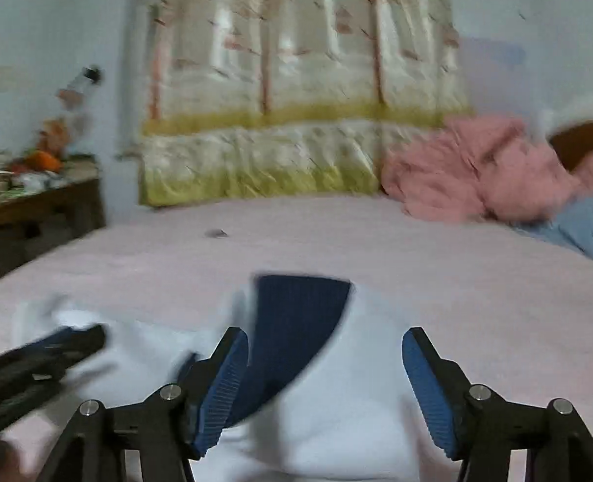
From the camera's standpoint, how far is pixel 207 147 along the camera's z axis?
1.302m

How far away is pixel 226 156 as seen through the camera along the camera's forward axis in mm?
1334

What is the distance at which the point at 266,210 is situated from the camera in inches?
42.47

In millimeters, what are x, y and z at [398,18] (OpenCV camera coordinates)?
(436, -1039, 1056)

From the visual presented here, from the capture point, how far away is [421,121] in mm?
1176

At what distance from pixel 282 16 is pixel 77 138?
1.397 m

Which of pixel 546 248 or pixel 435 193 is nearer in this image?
pixel 546 248

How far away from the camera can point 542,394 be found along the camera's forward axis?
0.179 metres

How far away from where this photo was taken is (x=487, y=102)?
3.641 ft

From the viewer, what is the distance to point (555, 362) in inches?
8.43

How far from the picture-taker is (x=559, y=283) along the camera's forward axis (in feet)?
1.244

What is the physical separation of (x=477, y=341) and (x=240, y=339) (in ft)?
0.983

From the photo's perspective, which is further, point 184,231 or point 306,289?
point 184,231

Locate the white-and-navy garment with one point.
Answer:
(336,414)

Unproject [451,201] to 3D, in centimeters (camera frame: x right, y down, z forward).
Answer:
(50.1, -13.3, 88.8)

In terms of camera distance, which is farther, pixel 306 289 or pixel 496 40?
pixel 496 40

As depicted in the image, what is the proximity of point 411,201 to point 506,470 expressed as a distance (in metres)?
1.052

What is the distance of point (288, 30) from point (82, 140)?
1.368m
